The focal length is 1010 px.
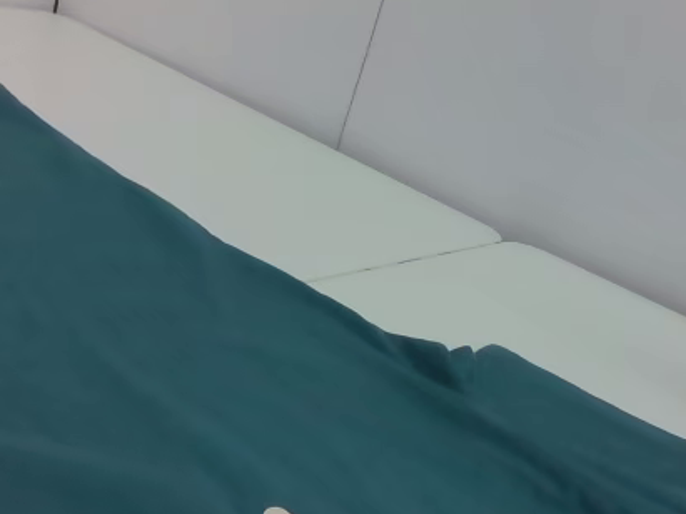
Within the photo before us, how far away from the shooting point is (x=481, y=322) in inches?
25.02

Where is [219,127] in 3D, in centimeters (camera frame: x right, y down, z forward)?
(-10.7, -11.2, 88.3)

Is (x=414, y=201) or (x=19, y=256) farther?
(x=414, y=201)

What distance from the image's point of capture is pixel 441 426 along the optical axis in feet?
1.572

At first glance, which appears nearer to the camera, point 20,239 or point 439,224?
point 20,239

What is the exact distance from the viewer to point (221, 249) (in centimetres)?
59.8

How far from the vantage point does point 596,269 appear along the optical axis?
0.831m

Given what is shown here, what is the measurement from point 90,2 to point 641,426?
2.571ft

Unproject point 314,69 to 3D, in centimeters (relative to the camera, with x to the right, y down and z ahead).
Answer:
(-2.7, -17.4, 95.8)

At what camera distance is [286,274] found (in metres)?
0.590

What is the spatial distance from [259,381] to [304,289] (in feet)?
0.391

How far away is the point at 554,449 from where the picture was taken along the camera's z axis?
18.95 inches

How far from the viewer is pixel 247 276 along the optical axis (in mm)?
577

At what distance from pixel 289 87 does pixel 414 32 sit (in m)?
0.139

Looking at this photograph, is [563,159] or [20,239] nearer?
[20,239]

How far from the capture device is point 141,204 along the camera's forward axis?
2.058 feet

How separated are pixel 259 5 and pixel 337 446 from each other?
642mm

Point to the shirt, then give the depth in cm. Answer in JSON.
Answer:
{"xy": [20, 376], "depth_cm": 40.7}
